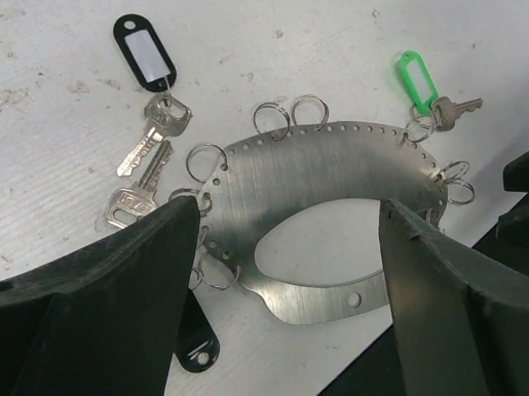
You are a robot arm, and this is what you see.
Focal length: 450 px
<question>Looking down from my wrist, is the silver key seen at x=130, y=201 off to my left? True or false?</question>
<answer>True.</answer>
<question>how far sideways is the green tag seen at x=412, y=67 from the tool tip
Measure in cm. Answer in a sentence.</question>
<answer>The left/right displacement of the green tag seen at x=412, y=67 relative to the tool tip is 8.0 centimetres right.</answer>
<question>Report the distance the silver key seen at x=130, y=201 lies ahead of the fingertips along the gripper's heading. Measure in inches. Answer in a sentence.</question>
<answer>In the pointing direction, the distance still to close between the jaws and the silver key seen at x=130, y=201 is 1.8 inches.</answer>
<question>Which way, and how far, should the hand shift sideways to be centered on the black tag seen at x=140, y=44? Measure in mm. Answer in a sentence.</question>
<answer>Relative to the jaws, the side-to-side position of the black tag seen at x=140, y=44 is 88 millimetres left.</answer>
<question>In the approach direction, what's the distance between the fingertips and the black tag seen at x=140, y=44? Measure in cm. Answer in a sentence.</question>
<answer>The approach depth from the fingertips to the black tag seen at x=140, y=44 is about 12.5 centimetres.</answer>
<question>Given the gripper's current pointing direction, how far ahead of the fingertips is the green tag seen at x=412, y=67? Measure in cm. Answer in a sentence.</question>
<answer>The approach depth from the fingertips to the green tag seen at x=412, y=67 is about 16.3 centimetres.</answer>
